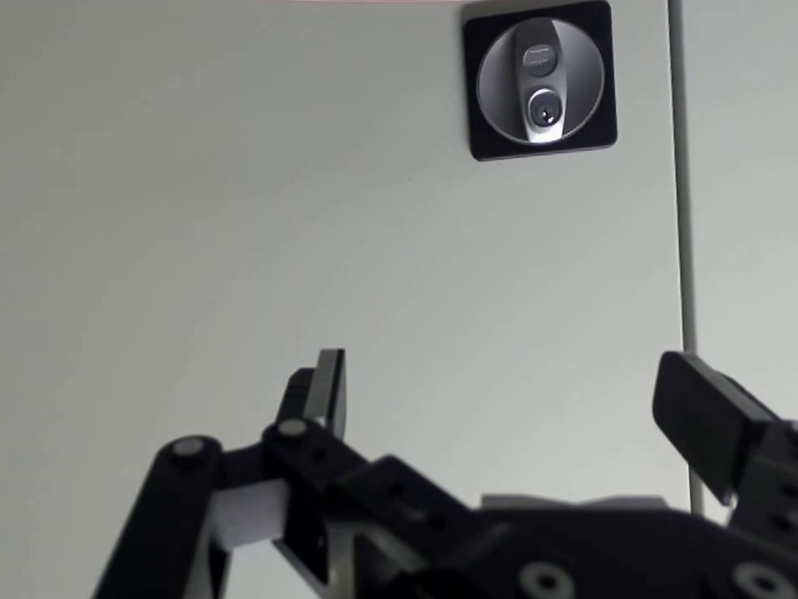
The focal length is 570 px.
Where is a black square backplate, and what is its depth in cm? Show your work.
Position in the image: (583, 138)
Edges: (466, 87), (614, 72)
Apparent size = sqrt((614 - 466)^2 + (87 - 72)^2) = 149 px
True size ≈ 8.7 cm
Distance = focal length * true size / apparent size = 570 * 8.7 / 149 = 33.3 cm
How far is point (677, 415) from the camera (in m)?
0.149
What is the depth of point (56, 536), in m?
0.419
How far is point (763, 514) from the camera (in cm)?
8.6
